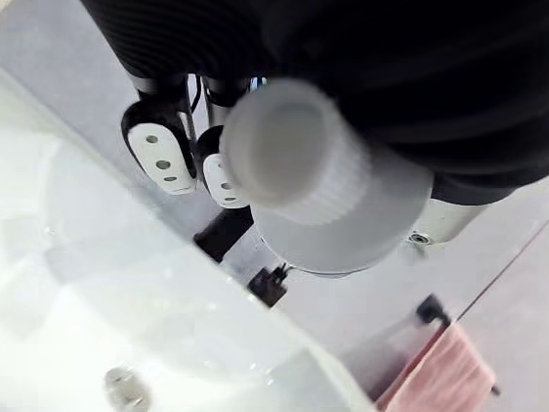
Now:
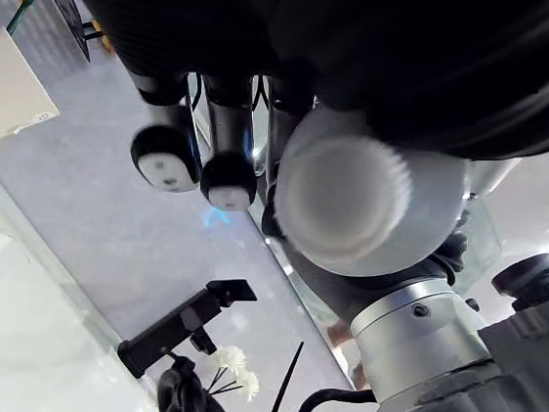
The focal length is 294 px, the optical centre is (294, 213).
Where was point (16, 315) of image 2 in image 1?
[94, 216]
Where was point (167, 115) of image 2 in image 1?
on the gripper
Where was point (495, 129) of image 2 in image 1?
on the gripper
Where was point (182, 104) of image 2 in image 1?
on the gripper
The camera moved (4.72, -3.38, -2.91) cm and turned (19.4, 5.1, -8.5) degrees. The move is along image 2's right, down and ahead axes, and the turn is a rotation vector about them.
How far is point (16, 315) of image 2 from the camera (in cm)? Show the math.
In image 1: (94, 216)
Lens distortion: small
With the camera's turn undone = (94, 216) rotated by (-19.4, -5.1, 8.5) degrees = (36, 287)
Disparity in y = 287 - 315 = -28 px
Pixels from centre = 287 - 213 = 74 px
Depth = (focal length * move down - pixels from centre * move ahead) / disparity = (294 * (-3.38) - 74 * (-2.91)) / (-28) = (-993.72 - (-215.34)) / (-28) = -778.38 / (-28) = 27.8 cm
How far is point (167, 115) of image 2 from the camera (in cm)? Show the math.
In image 1: it moves with the camera, so can't triangulate
Estimated depth ≈ 10.0 cm
